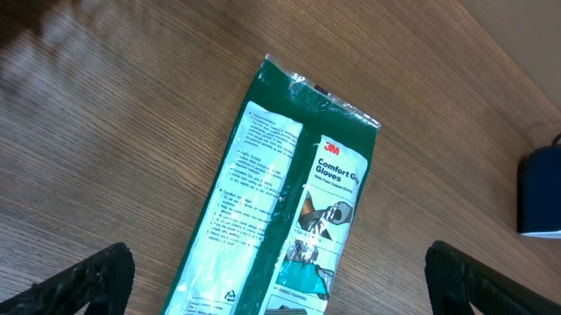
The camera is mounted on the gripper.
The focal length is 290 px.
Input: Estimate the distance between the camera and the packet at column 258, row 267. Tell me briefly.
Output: I'd estimate 0.221 m.
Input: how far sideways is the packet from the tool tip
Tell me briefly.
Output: 0.017 m left, more or less.
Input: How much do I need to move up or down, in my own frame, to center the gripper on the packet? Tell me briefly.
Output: Offset is 0.101 m down.
